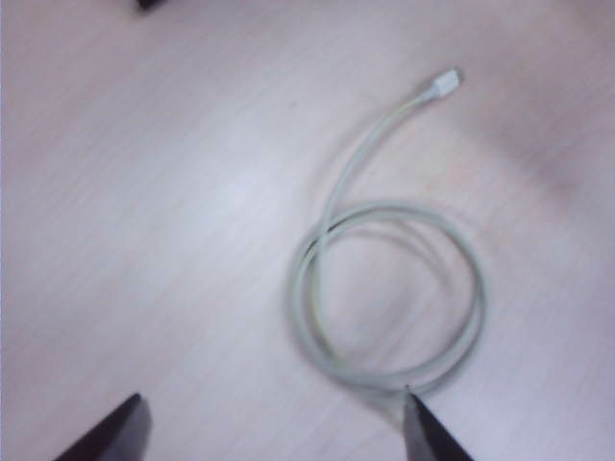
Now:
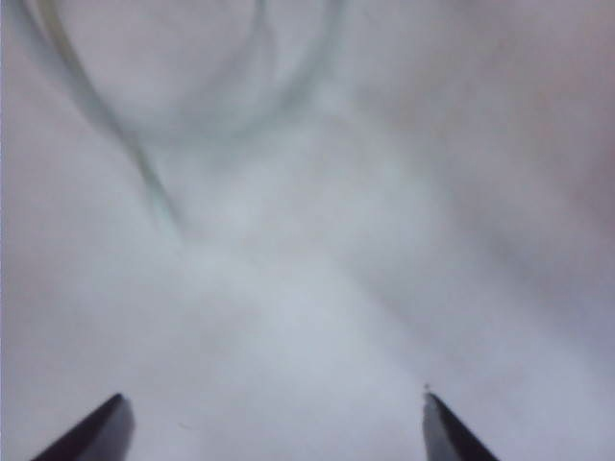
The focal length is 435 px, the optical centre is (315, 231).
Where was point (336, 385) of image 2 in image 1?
[233, 443]
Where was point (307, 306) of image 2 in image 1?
[207, 363]
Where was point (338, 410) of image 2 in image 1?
out of view
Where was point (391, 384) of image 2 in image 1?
[286, 439]
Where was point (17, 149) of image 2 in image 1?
out of view
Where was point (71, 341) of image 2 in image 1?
out of view
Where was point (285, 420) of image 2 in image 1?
out of view
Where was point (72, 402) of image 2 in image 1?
out of view
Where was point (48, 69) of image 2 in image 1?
out of view
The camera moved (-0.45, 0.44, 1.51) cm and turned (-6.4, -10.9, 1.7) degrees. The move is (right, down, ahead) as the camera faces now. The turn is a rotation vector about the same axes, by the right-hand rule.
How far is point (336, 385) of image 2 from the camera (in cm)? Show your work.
Match in image 1: (233, 443)
Lens distortion: small
With the camera's turn undone = (233, 443) rotated by (6.4, 10.9, -1.7) degrees = (324, 384)
Parallax in x = 324 - 336 = -12 px
Pixels from centre = 324 - 315 = 9 px
Depth = (focal length * move right - pixels from centre * move ahead) / parallax = (435 * (-0.45) - 9 * 1.51) / (-12) = (-195.75 - 13.59) / (-12) = -209.34 / (-12) = 17.4 cm
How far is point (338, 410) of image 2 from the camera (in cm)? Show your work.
Match in image 1: out of view, so can't triangulate
Depth ~ 17.5 cm
